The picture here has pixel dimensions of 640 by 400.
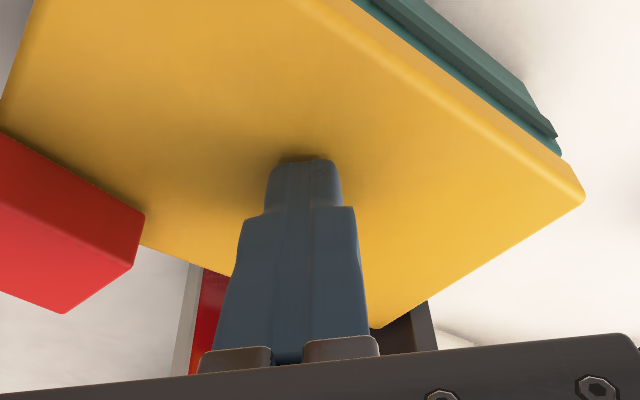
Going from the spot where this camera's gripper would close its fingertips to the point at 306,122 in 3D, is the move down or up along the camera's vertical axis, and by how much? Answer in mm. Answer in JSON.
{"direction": "up", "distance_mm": 22}

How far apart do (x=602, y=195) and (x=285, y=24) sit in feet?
0.756

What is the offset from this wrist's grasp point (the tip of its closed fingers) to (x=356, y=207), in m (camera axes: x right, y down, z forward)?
(0.016, 0.002, 0.011)

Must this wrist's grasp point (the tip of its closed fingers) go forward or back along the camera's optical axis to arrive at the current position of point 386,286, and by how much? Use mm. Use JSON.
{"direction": "forward", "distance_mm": 46}

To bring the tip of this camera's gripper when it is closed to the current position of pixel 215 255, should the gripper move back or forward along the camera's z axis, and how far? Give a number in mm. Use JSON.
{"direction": "forward", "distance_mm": 27}

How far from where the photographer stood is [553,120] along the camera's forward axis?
0.232 meters

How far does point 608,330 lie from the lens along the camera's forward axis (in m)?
0.390

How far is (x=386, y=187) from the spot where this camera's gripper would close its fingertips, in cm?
2.5

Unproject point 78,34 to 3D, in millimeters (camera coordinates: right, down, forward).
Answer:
(-57, -39, 116)

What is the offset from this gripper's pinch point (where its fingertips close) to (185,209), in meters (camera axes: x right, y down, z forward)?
(-0.041, 0.003, 0.008)

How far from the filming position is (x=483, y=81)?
6.27 inches

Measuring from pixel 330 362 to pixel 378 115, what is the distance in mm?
85

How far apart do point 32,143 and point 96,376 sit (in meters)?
0.339

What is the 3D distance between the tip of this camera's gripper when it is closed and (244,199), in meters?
0.022

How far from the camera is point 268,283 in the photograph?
97 millimetres

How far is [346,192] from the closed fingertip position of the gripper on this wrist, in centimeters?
1.3

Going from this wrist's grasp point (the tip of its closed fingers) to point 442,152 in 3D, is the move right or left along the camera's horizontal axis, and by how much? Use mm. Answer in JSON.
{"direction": "right", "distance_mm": 40}

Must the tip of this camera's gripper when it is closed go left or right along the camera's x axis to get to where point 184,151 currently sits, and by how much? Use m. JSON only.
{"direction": "left", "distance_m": 0.036}

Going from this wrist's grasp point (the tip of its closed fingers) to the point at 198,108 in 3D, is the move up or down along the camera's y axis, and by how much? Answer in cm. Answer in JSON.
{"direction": "up", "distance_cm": 2.5}

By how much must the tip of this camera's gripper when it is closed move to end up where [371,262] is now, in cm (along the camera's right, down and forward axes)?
(2.3, 2.4, 3.4)
